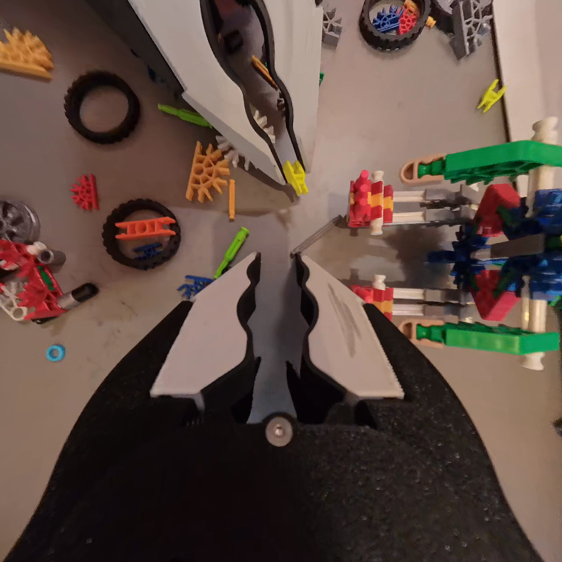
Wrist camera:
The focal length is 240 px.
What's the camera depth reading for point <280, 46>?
96 mm.
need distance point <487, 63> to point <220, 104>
194 mm.
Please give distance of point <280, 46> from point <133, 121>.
112 mm.
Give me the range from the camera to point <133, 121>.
153 mm.
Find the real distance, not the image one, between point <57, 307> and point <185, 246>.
82 mm.
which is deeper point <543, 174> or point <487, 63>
Point <487, 63>.
